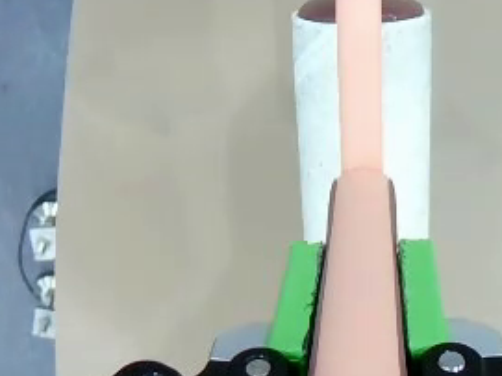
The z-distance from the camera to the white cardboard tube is 19.2 cm.
